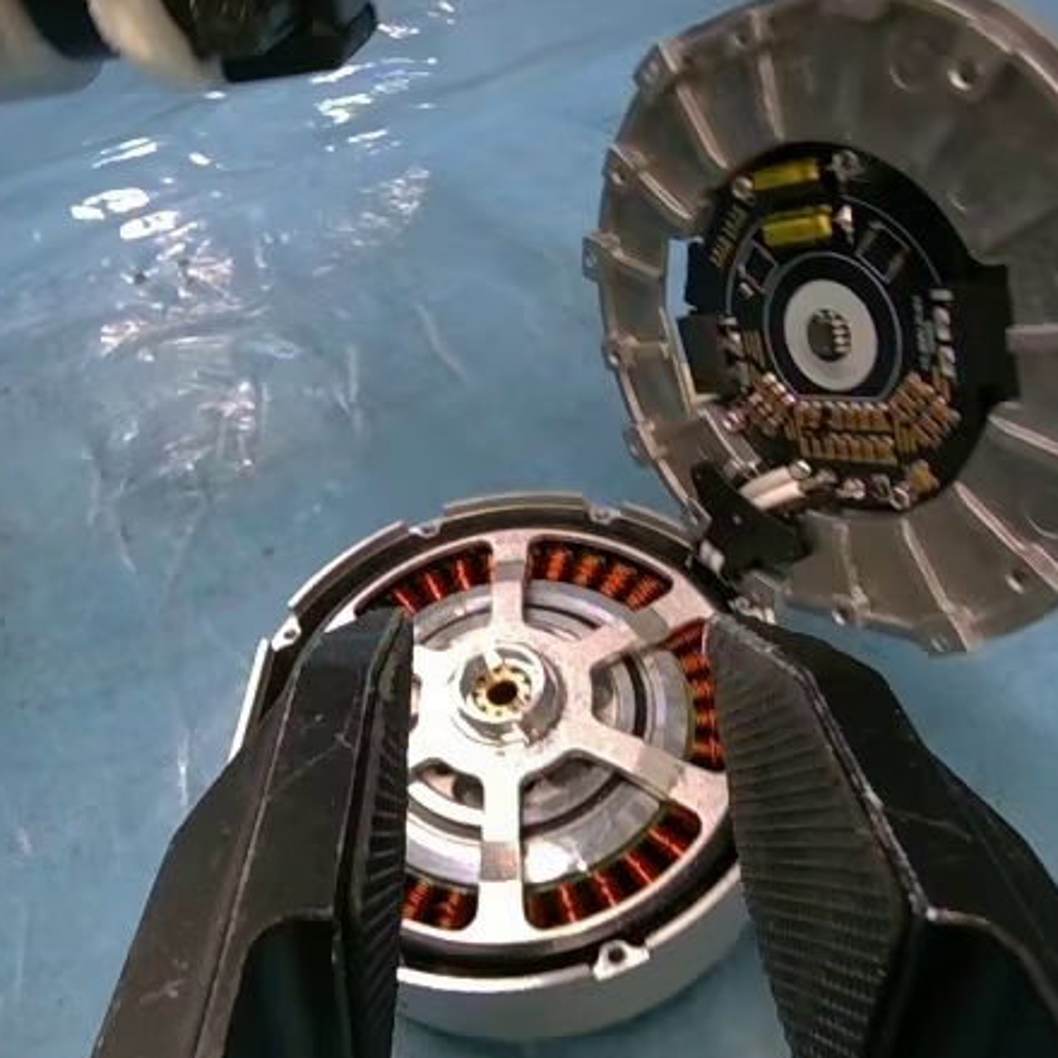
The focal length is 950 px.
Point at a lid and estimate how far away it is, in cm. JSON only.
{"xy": [907, 402], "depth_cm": 13.2}
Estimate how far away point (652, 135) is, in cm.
14.3
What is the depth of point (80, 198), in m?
0.431
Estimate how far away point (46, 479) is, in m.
0.281
